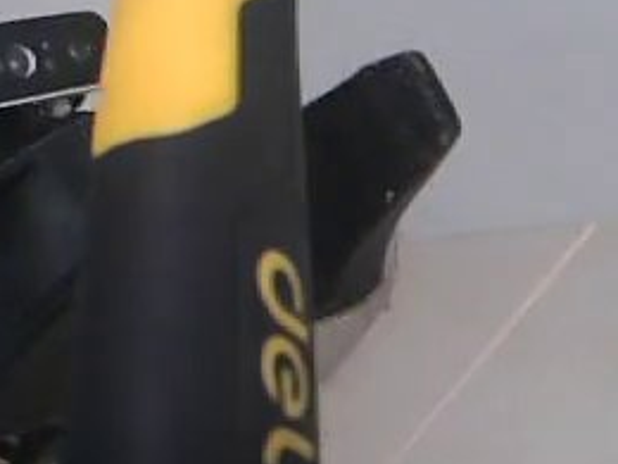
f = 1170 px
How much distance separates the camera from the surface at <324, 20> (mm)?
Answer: 1036
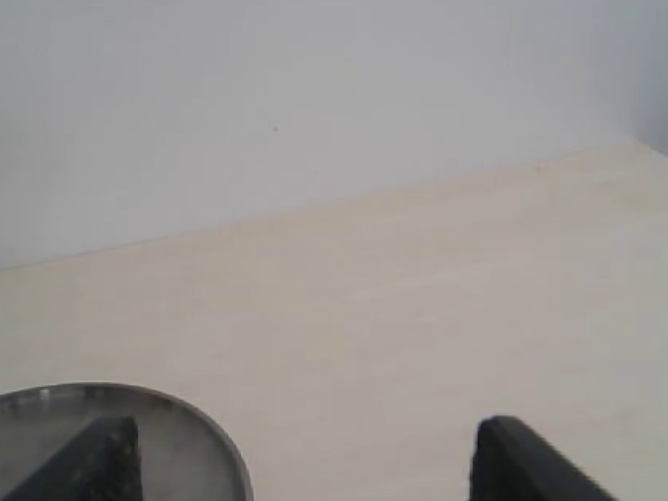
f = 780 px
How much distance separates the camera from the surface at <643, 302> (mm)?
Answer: 524
